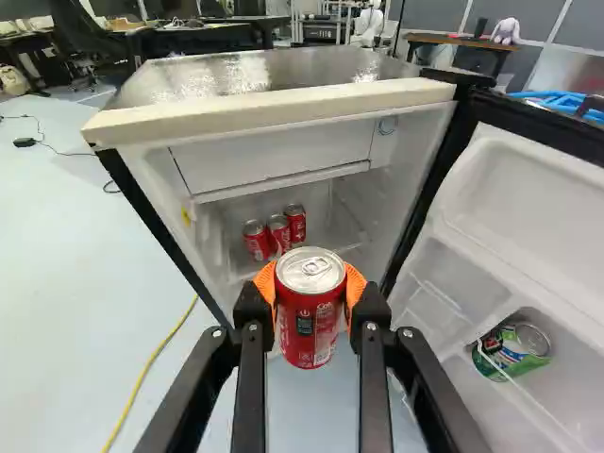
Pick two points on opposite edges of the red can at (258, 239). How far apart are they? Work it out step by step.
Real size ~ 5.3 cm
Edges: (247, 243), (268, 236)
Size in the image = sqrt((268 - 247)**2 + (243 - 236)**2) = 22 px
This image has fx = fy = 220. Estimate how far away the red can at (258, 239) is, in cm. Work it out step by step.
Depth = focal length * real size / size in the image = 220 * 5.3 / 22 = 53.0 cm
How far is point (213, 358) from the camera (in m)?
0.11
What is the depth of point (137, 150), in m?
0.23
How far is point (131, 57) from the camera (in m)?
1.40
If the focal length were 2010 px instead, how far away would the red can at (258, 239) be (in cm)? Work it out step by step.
Depth = focal length * real size / size in the image = 2010 * 5.3 / 22 = 484.2 cm
